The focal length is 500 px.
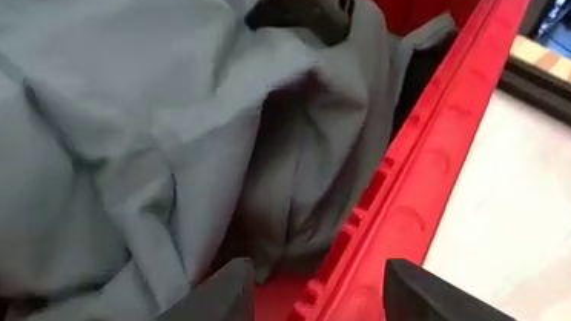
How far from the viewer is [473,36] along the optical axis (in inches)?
10.33

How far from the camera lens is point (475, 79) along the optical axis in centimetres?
23.4

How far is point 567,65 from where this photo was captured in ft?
2.42

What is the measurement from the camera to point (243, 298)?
86mm

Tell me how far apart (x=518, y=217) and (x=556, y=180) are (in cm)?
9.2

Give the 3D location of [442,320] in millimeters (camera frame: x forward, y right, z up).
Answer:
(75, 24, -25)

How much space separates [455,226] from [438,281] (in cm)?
39.6

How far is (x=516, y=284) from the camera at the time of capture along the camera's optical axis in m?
0.42

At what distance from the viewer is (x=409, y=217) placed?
16.6 centimetres

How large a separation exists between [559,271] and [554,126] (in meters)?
0.24

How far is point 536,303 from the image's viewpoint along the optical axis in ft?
1.35

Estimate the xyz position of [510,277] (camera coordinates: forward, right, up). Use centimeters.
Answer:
(42.9, 19.6, -10.2)

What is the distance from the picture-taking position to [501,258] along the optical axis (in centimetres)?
44.3

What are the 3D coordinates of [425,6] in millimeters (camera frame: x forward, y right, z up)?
(484, 133, 144)

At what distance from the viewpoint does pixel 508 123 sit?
60.8 cm
